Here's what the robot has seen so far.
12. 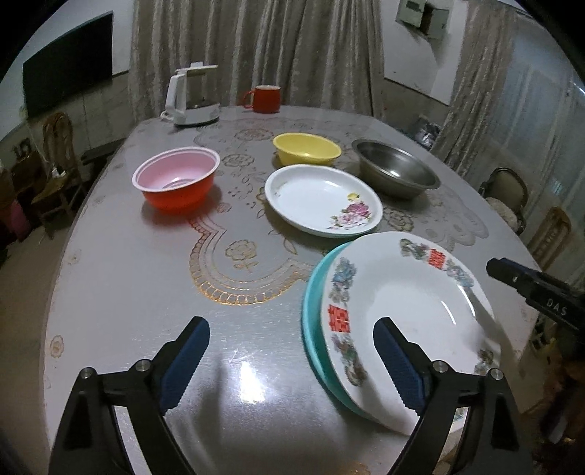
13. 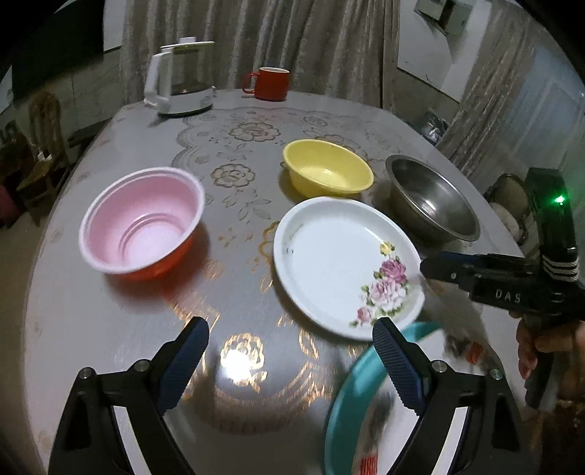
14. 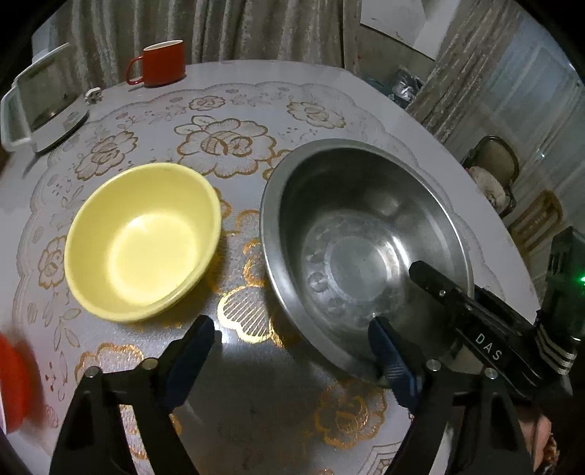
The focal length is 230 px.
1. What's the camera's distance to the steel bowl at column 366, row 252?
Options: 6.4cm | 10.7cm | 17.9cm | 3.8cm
17.9cm
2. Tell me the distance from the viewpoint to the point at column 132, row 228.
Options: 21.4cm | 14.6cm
14.6cm
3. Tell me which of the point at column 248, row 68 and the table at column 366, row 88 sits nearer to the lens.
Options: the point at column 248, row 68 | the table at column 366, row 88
the point at column 248, row 68
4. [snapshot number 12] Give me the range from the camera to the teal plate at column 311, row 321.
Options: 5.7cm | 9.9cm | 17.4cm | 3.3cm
17.4cm
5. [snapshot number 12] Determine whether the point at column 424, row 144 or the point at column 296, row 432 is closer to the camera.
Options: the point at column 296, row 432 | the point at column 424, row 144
the point at column 296, row 432
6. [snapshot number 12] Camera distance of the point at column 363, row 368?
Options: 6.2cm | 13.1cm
13.1cm
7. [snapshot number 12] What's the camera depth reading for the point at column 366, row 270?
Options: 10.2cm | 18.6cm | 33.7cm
18.6cm
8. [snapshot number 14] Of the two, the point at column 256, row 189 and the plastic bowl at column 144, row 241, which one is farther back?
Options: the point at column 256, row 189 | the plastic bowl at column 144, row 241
the point at column 256, row 189
